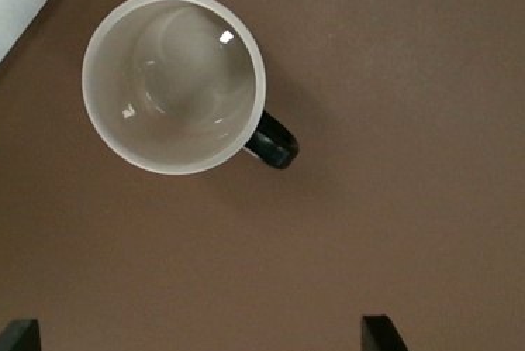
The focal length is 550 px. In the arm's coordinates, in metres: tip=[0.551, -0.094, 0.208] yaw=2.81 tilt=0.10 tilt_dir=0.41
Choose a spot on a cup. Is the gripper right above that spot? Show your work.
Cup: pixel (173, 75)
Spot straight below the gripper: (241, 159)
Offset right in the image ≈ -0.044 m
Offset up in the image ≈ 0.057 m
Image right, in the arm's axes = (cos(yaw), sin(yaw)) = (cos(2.81), sin(2.81)) = (-0.946, 0.326)
Image up, in the arm's axes = (-sin(yaw), cos(yaw)) = (-0.326, -0.946)
Move = offset right · image right + offset up · image up = -0.044 · (-0.946, 0.326) + 0.057 · (-0.326, -0.946) = (0.023, -0.068) m
Target = tip + move = (0.551, -0.094) + (0.023, -0.068) = (0.574, -0.162) m
Distance to move = √(0.023² + (-0.068)²) = 0.072 m
Lined up (within 0.02 m)? 0.072 ≥ 0.02, so no
